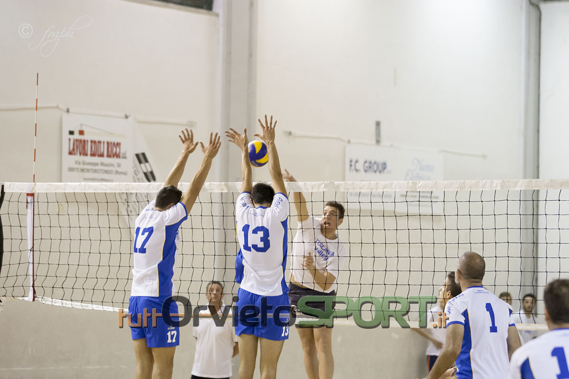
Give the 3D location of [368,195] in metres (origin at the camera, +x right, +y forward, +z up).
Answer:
(1.43, 19.91, -0.10)

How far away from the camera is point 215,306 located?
13984 mm

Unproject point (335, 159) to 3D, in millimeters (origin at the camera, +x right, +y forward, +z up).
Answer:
(869, 19812, 508)

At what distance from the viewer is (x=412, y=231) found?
68.0 ft

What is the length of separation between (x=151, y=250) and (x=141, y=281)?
29 centimetres

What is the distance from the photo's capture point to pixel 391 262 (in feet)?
67.2

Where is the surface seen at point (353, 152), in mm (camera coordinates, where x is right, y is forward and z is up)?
(1172, 20078, 637)

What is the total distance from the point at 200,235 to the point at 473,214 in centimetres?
563

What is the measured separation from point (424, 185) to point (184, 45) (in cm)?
723

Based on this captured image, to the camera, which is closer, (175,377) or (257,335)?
(257,335)

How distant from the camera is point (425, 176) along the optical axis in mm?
21344

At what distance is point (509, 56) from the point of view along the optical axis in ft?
78.4

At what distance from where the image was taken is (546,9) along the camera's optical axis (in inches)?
955

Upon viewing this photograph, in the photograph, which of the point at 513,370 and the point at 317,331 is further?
the point at 317,331

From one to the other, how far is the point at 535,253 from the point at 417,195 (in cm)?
374

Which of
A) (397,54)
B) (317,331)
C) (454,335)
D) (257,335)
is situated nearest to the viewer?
(454,335)

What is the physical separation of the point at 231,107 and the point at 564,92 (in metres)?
8.26

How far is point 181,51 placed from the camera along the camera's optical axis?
17.9 meters

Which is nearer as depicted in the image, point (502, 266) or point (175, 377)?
point (175, 377)

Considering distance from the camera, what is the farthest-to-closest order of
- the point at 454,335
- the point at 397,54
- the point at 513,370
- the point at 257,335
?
the point at 397,54 → the point at 257,335 → the point at 454,335 → the point at 513,370

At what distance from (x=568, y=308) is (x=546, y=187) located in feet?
18.2

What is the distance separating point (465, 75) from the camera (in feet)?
75.0

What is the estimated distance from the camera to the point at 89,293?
54.1ft
